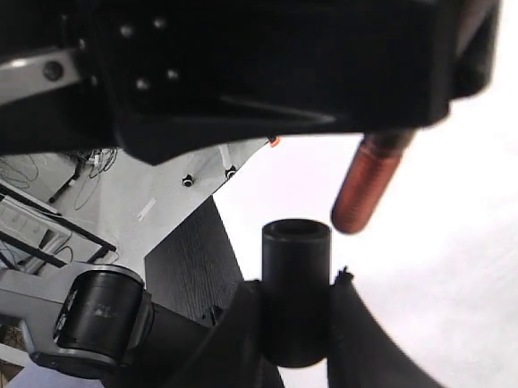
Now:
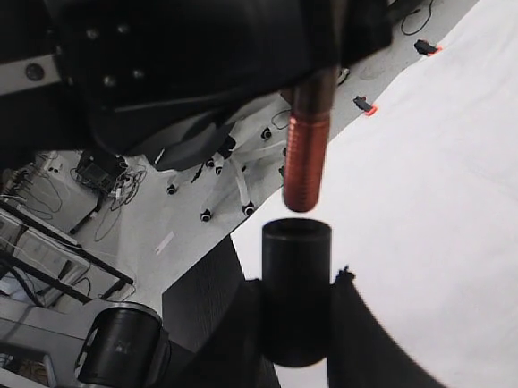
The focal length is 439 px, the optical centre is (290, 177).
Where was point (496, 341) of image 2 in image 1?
[484, 291]
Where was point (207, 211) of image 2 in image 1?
[188, 176]
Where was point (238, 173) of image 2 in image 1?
hidden
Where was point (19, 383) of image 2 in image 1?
[4, 352]
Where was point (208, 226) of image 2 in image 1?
[189, 191]
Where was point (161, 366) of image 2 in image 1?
[144, 328]
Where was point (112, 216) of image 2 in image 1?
[91, 184]
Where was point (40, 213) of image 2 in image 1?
[16, 182]
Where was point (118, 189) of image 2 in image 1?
[96, 156]
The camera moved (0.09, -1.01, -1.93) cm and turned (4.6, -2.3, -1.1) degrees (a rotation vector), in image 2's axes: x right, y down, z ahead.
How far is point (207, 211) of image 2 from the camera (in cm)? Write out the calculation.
Match in image 1: (188, 176)
Lens distortion: small
Without the rotation = (188, 176) rotated by (-4.6, 2.3, 1.1) degrees = (206, 209)
Parallax in y = 209 - 211 = -2 px, too small to triangulate
Depth by eye ≈ 254.6 cm
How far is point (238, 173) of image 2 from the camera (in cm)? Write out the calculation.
Match in image 1: hidden, so can't triangulate
Depth by eye ≈ 241.8 cm
